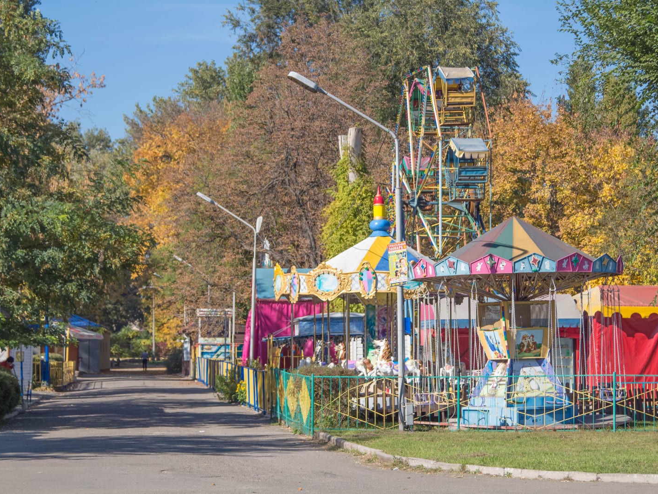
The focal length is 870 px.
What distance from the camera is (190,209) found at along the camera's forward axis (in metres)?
45.5

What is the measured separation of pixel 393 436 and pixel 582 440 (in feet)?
11.2

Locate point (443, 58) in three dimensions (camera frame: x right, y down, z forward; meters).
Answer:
(6.27, -10.32, 47.66)

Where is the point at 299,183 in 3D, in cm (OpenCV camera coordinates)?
(-140, -305, 4196)

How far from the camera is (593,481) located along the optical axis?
11.2 meters

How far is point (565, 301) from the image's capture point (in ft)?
92.1

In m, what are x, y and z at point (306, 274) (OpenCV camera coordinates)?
(-0.61, 0.73, 23.31)

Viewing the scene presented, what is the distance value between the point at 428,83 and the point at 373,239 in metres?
12.8

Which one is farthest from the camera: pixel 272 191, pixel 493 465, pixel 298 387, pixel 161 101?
pixel 161 101

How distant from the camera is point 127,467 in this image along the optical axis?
1287 centimetres

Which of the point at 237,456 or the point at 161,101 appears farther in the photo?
the point at 161,101

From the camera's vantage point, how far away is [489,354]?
19.1 meters

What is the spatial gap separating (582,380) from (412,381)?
4209mm

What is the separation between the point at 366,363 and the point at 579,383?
16.1 feet

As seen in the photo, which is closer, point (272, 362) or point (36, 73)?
point (36, 73)

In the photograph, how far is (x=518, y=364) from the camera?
18.9 m

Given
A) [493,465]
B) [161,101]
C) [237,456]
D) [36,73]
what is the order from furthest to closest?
[161,101]
[36,73]
[237,456]
[493,465]

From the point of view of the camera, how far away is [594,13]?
1856 cm

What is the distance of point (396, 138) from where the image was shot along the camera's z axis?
59.7ft

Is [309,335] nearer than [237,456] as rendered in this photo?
No

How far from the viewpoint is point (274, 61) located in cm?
5515

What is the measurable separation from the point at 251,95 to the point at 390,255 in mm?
28347

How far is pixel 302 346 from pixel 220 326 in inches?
656
